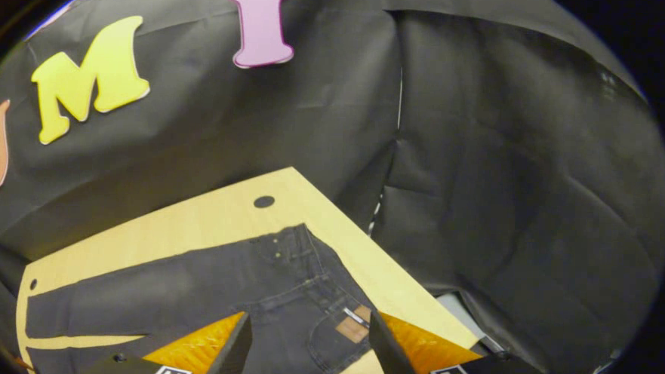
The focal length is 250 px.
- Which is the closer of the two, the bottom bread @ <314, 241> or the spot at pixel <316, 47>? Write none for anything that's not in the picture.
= none
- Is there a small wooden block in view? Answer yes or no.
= no
